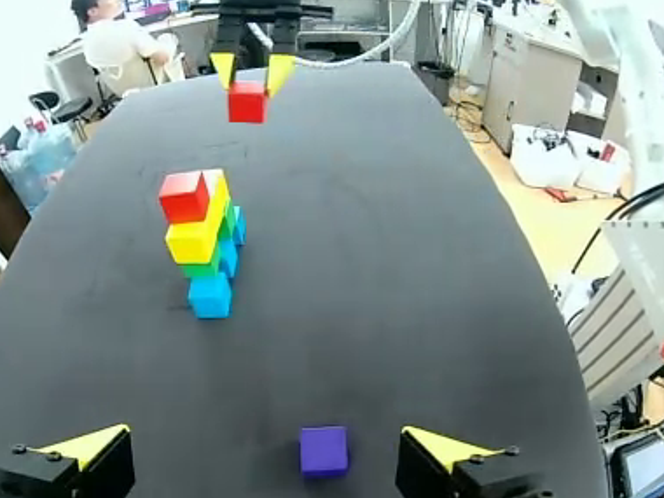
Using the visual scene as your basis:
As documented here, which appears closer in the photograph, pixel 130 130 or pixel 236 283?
pixel 236 283

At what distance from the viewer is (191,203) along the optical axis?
0.862 ft

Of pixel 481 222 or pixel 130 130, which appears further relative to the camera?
pixel 130 130

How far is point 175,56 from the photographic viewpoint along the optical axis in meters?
1.902

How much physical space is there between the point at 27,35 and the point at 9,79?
0.429 m

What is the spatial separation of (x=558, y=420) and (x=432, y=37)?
297.3cm

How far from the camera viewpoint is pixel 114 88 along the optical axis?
5.775 ft

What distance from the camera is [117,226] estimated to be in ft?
1.353

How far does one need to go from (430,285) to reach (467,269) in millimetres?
50

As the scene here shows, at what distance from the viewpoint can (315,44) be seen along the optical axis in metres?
2.605

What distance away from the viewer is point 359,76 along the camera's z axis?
28.99 inches

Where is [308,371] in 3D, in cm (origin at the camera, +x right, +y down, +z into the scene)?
(-1.8, 9.8, 28.6)

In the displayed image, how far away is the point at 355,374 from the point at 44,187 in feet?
7.250

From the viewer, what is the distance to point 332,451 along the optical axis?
8.43 inches

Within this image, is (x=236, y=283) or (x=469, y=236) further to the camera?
(x=469, y=236)

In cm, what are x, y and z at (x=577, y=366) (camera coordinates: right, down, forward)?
(24.5, 10.0, 28.7)

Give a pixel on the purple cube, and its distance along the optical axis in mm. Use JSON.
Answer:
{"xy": [325, 449], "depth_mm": 215}

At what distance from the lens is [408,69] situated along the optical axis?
2.576ft
